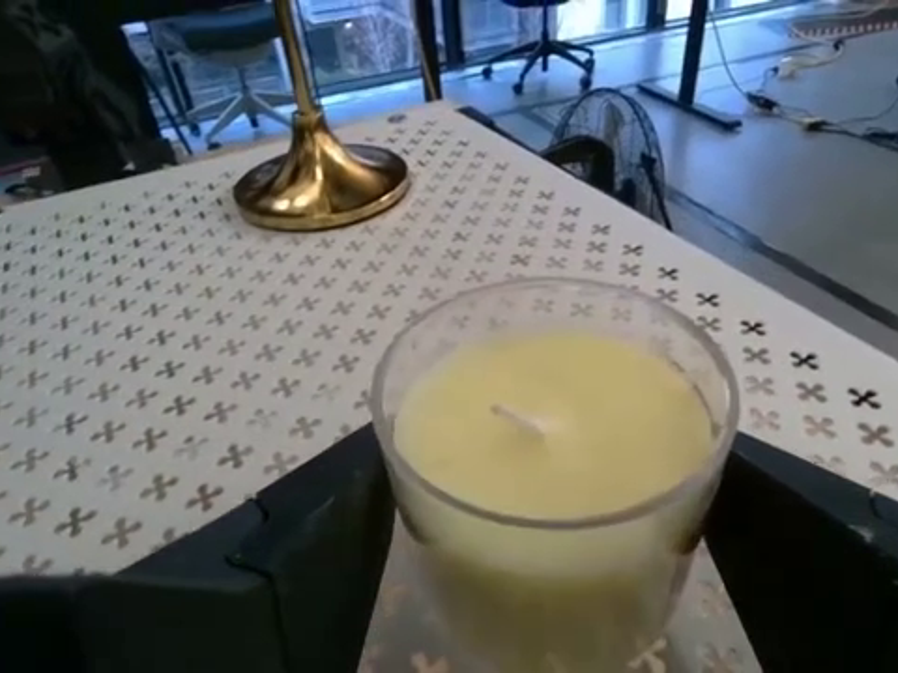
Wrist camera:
[request] What's the gripper-frame vertical offset between the gripper's line and the brass candlestick at column 320, row 187, in meters?
[reply] up 0.030
[request] Along the approach axis, how far is the brass candlestick at column 320, row 187 ahead of the jaws, in meters? Just the number.
[reply] 0.126
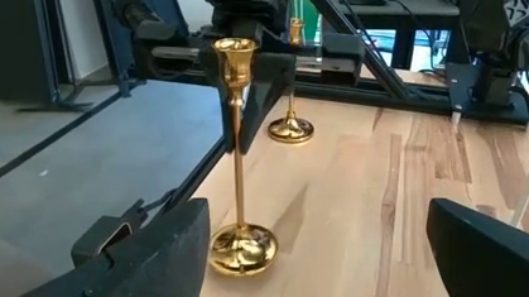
[request] What's the gripper-frame vertical offset between the gripper's line and the brass candlestick at column 245, row 243, in meters?
[reply] down 0.165
[request] Along the approach axis, how far is the brass candlestick at column 245, row 243 ahead of the jaws, in meters? Just the number.
[reply] 0.228
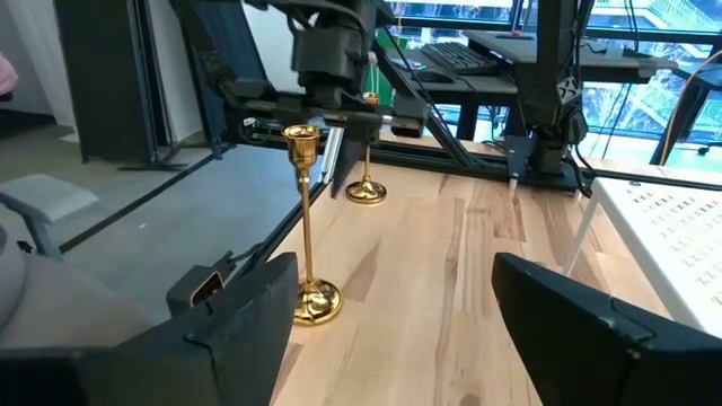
[request] What's the gripper-frame vertical offset between the gripper's line and the brass candlestick at column 319, row 302, in meters?
[reply] down 0.175
[request] Along the approach axis, how far is the brass candlestick at column 319, row 302 ahead of the jaws, in meters? Just the number.
[reply] 0.225
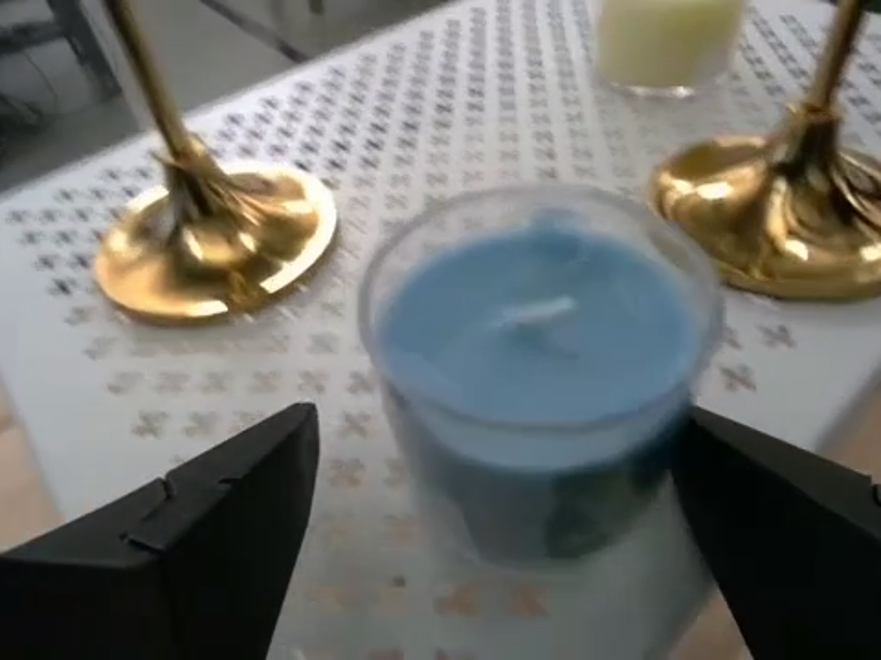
[request] What's the gripper-frame vertical offset between the gripper's line and the blue candle jar at column 540, row 305, in meters?
[reply] up 0.027
[request] Along the approach axis, how far is the brass candlestick at column 810, row 220 ahead of the jaws, in meters? Just the number.
[reply] 0.046
